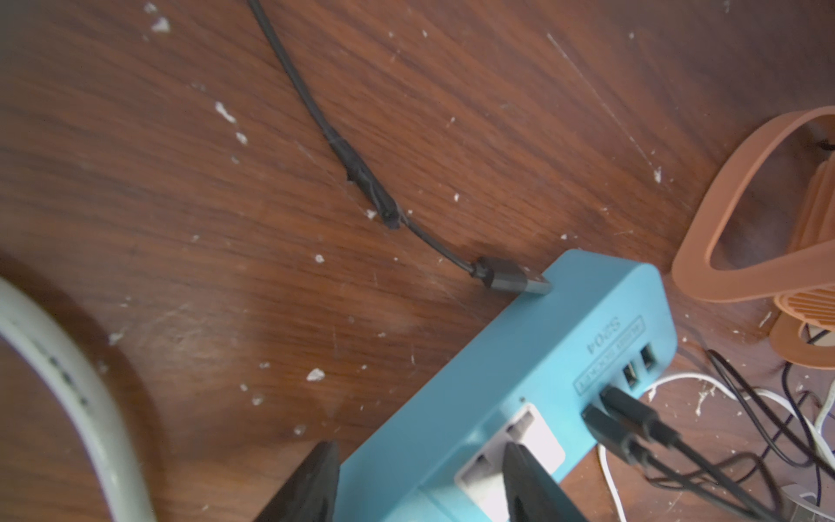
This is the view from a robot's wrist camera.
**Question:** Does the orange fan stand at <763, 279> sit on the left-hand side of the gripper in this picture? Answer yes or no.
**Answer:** No.

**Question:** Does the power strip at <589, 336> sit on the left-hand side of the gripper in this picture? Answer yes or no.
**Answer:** No.

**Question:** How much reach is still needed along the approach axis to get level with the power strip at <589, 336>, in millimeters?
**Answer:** Looks like 18mm.

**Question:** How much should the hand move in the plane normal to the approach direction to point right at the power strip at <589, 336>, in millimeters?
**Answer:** You'd move 59mm right and 24mm up.

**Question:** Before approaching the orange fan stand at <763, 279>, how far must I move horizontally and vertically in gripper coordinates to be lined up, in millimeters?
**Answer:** The gripper should go 145mm right and 30mm up.

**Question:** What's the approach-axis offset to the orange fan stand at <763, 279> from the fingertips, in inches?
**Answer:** Something like 1.8in.

